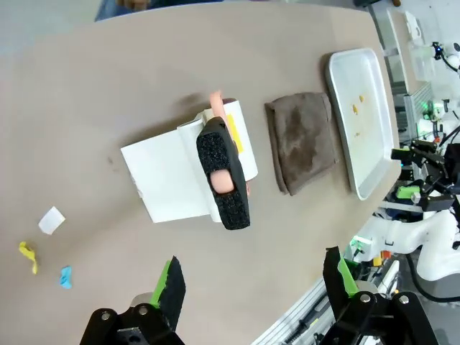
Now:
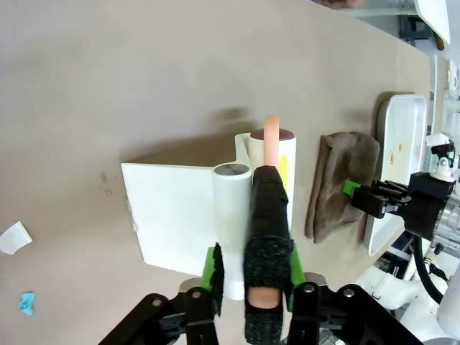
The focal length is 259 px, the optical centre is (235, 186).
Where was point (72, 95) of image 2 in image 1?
[77, 109]
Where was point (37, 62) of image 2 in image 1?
[49, 93]
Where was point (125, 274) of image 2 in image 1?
[140, 236]
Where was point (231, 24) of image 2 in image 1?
[173, 37]
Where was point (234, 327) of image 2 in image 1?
[248, 281]
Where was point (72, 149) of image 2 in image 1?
[85, 145]
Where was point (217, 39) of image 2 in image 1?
[166, 50]
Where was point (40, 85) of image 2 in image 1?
[54, 107]
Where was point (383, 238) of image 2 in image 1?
[373, 182]
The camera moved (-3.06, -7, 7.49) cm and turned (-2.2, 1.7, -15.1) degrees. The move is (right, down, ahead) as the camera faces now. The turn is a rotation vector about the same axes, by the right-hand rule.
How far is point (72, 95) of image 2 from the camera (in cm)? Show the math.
Match in image 1: (77, 109)
Lens distortion: too large to triangulate
Depth: about 16.1 cm
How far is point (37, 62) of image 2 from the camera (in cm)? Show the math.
Match in image 1: (49, 93)
Lens distortion: too large to triangulate
Depth: about 13.6 cm
